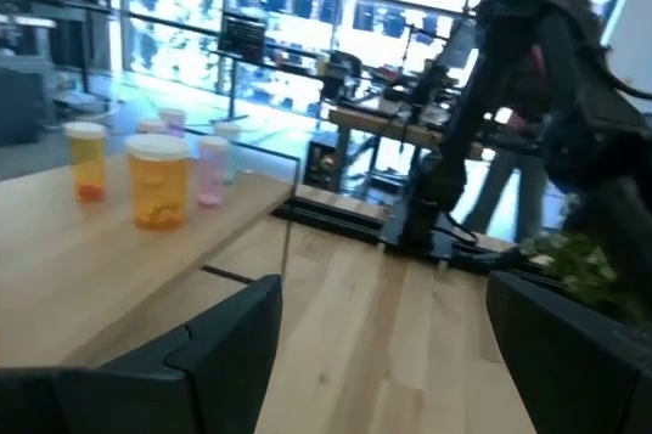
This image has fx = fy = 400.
(1) If I crop the image to keep only what lies right of the gripper, will the white cap near (x=151, y=146) still be in the crop?
Solution: No.
(2) The white cap near (x=151, y=146) lands on which side, left or right, if the image is flipped side-to-side?
Solution: Right.
